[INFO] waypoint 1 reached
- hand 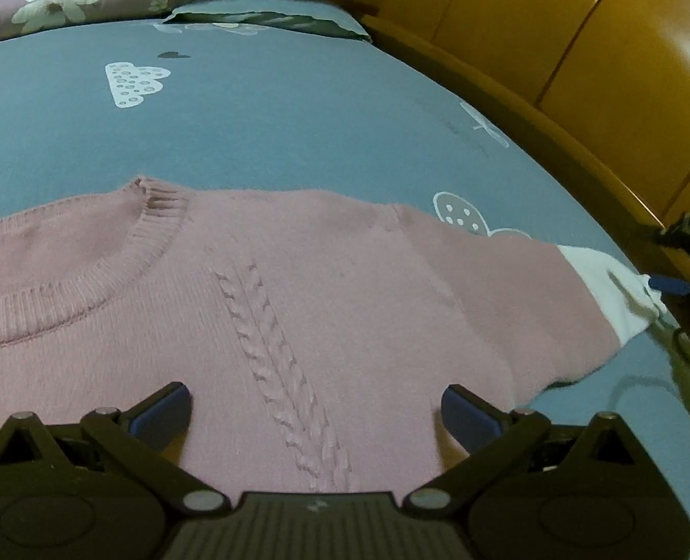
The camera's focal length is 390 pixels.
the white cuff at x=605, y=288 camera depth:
31.2 centimetres.
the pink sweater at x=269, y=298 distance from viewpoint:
18.2 centimetres.
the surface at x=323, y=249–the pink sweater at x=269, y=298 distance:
4.9 centimetres.
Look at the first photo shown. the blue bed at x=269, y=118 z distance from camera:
32.3 centimetres.
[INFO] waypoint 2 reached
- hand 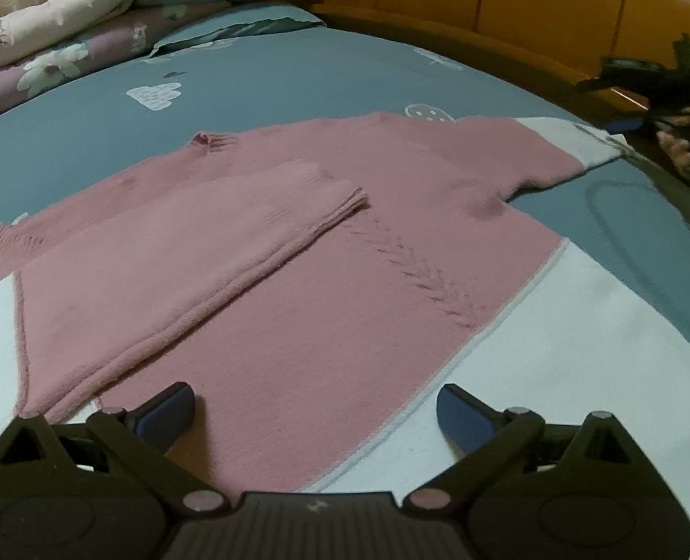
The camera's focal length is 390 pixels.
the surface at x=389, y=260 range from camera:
20.8 centimetres.
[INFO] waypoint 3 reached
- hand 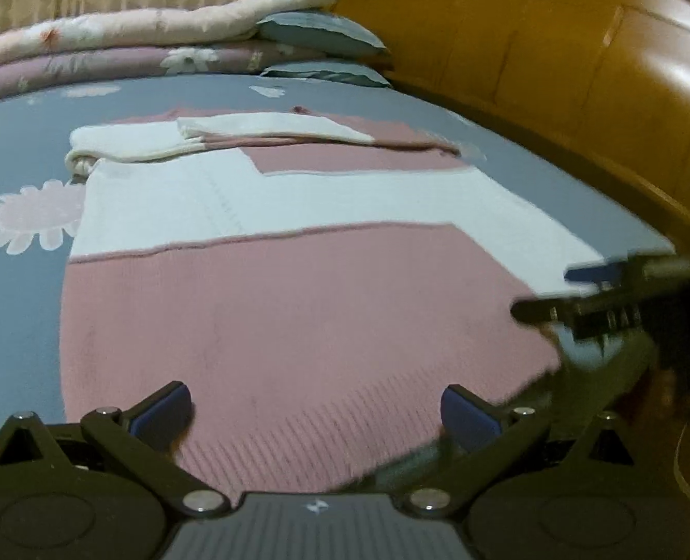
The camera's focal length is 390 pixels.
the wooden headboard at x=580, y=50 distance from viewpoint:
62.8 centimetres.
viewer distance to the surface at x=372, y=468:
13.7 centimetres.
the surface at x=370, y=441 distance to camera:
14.4 centimetres.
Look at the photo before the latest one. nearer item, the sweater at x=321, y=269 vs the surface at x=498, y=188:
The sweater at x=321, y=269.
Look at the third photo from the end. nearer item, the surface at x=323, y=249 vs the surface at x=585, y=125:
The surface at x=323, y=249.
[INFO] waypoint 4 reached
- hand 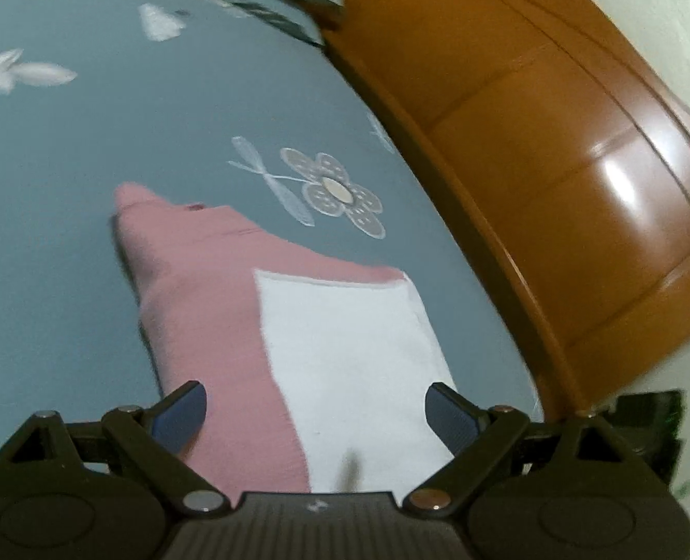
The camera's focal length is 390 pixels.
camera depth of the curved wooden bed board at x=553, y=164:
63.0 centimetres.
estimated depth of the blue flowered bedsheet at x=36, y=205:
18.3 centimetres.
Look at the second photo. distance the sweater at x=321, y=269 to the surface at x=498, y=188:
15.7 centimetres.
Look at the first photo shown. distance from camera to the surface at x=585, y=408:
20.9 centimetres.
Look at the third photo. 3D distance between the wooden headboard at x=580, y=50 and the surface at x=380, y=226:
77.6 centimetres.
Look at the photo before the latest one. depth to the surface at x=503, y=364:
19.5 centimetres.
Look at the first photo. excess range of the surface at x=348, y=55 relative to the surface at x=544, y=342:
35.2 centimetres.
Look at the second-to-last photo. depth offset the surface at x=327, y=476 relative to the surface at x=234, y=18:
-74.4 centimetres.
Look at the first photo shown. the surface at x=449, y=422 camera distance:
13.5 centimetres.
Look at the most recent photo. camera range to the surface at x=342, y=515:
5.5 centimetres.
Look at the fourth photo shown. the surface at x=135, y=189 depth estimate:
22.5 centimetres.
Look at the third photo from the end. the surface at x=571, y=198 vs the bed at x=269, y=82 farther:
The bed at x=269, y=82.
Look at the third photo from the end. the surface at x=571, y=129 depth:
41.3 centimetres.
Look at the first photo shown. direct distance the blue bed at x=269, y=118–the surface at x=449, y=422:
29.6 centimetres.
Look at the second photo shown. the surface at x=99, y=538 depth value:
3.9 centimetres.
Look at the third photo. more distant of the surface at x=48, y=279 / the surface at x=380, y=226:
The surface at x=380, y=226.
